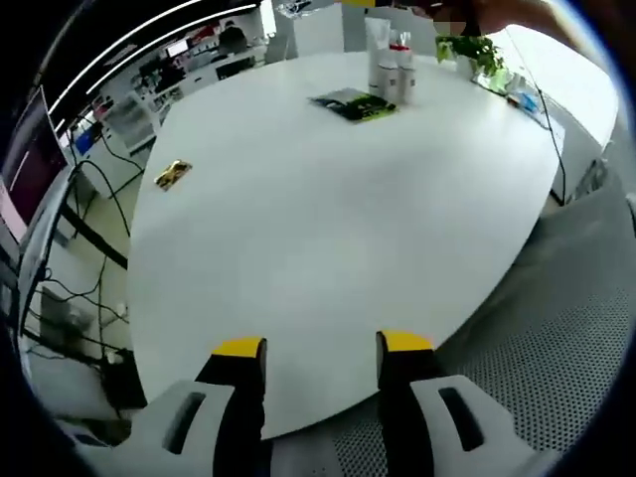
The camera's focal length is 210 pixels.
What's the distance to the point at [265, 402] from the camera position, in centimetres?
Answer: around 11.7 centimetres
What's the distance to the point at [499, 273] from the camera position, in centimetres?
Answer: around 15.1 centimetres
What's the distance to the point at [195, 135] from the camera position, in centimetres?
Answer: around 35.1 centimetres
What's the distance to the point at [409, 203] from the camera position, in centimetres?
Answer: around 20.5 centimetres
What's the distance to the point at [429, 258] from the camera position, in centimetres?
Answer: around 16.9 centimetres
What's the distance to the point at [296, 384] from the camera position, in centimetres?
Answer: around 12.5 centimetres
